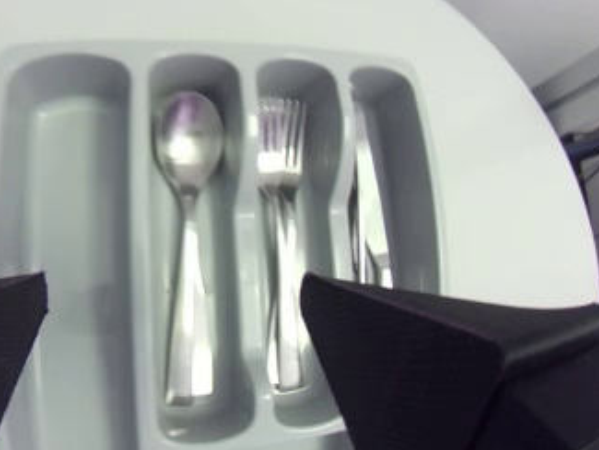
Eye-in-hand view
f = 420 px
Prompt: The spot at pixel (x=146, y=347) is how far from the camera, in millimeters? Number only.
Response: 199

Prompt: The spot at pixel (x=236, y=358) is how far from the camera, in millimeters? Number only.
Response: 243

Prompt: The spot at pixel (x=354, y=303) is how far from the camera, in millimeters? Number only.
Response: 85

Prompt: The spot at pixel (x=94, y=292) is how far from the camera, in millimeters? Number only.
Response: 237

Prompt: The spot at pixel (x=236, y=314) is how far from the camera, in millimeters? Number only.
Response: 250

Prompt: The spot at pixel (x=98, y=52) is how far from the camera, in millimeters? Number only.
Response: 203

